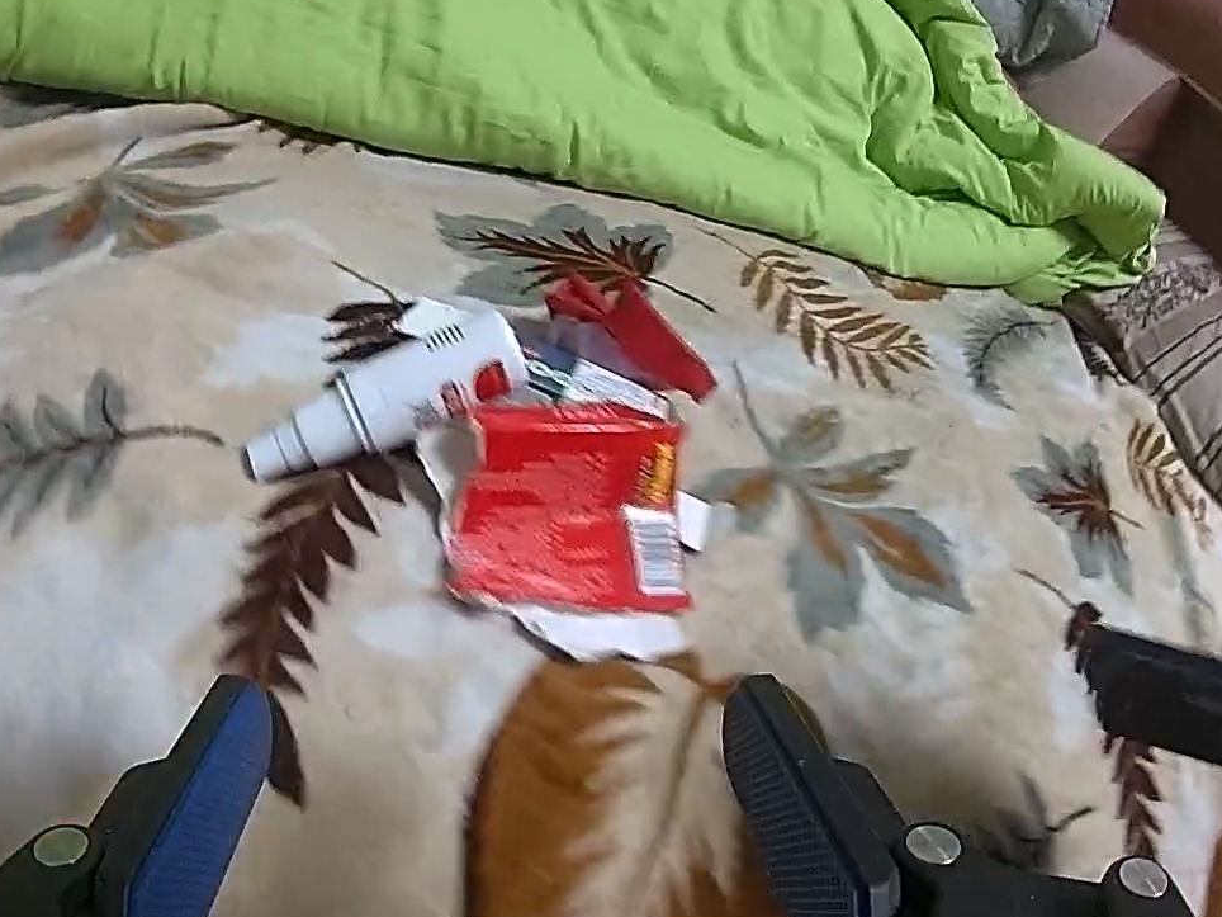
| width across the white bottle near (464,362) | 0.030 m |
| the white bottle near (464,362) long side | 0.100 m |
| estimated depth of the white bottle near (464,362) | 0.255 m |
